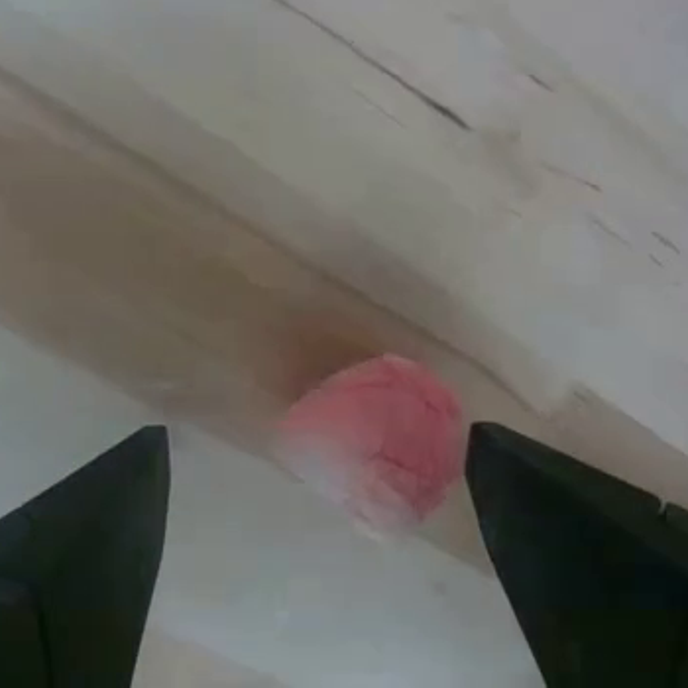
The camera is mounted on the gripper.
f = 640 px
<question>Find the left/right offset of the small pink fruit at (378, 437) relative to the tips of the gripper. Measure in inches. Number only. Use signs: + is right.</question>
<answer>0.3</answer>
<question>For the small pink fruit at (378, 437), give the up-or-down offset from the gripper's boresight in the wrist image. Measure in inches. Number only. Use signs: + is down.</question>
<answer>-0.2</answer>
